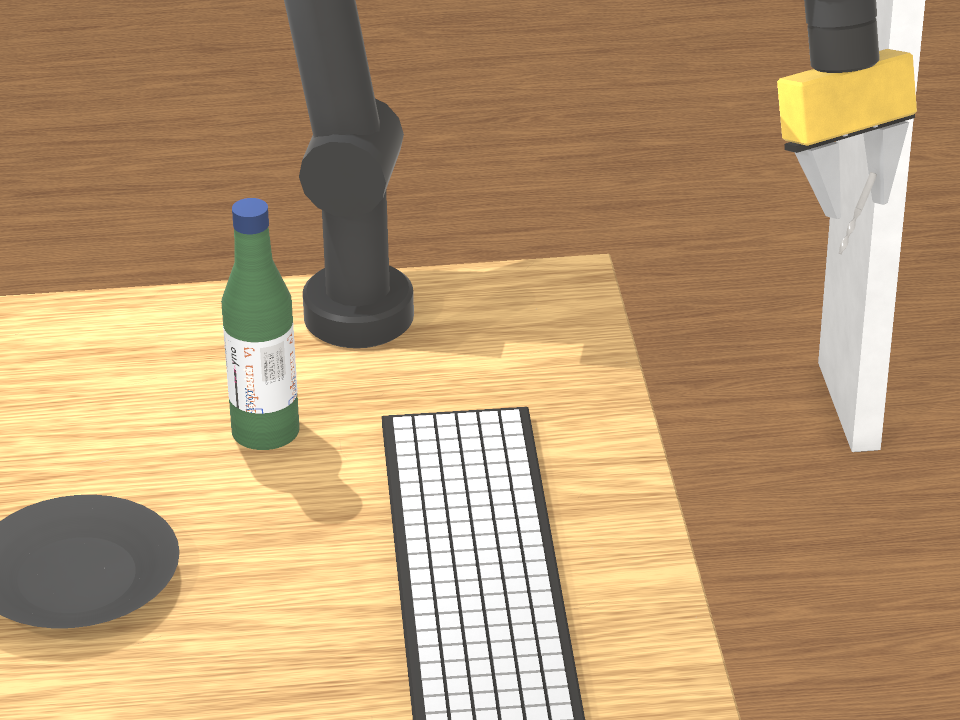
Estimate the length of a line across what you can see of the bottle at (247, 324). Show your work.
True size ≈ 5.9 cm
Edges: (223, 326), (292, 321)
Size in pixels = √((292 − 223)² + (326 − 321)²) = 69 px
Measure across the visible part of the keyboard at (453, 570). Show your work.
True size ≈ 12.9 cm
Edges: (398, 576), (555, 560)
Size in pixels = √((555 − 398)² + (576 − 560)²) = 158 px
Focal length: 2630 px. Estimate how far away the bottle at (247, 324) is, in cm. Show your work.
Depth = focal length × true size ÷ size in pixels = 2630 × 5.9 ÷ 69 = 224.9 cm
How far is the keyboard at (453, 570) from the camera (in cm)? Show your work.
Depth = focal length × true size ÷ size in pixels = 2630 × 12.9 ÷ 158 = 214.7 cm
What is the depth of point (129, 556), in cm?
217.3
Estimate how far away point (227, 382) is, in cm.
237.8
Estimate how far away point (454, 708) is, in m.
2.00
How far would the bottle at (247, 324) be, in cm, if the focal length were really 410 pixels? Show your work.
Depth = focal length × true size ÷ size in pixels = 410 × 5.9 ÷ 69 = 35.1 cm
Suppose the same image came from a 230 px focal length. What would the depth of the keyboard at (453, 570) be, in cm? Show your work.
Depth = focal length × true size ÷ size in pixels = 230 × 12.9 ÷ 158 = 18.8 cm
